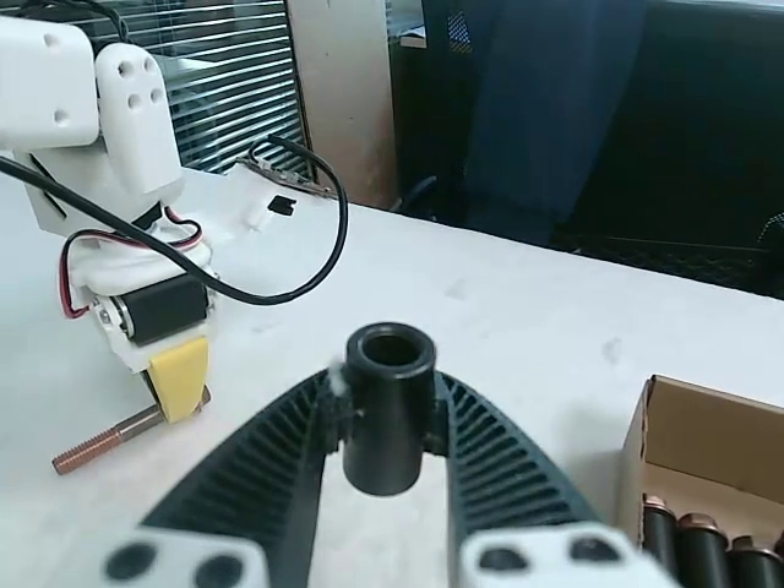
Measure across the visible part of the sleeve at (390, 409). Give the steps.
Actual size ~ 1.8 cm
Edges: (350, 409), (434, 409)
Size in pixels = 434 - 350 = 84 px
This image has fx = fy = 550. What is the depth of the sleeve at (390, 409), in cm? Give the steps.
Depth = focal length * actual size / size in pixels = 550 * 1.8 / 84 = 11.8 cm
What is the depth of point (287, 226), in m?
0.486
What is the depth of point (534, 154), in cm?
47.4
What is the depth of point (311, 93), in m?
1.093
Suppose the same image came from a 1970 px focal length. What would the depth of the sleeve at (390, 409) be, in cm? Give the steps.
Depth = focal length * actual size / size in pixels = 1970 * 1.8 / 84 = 42.2 cm
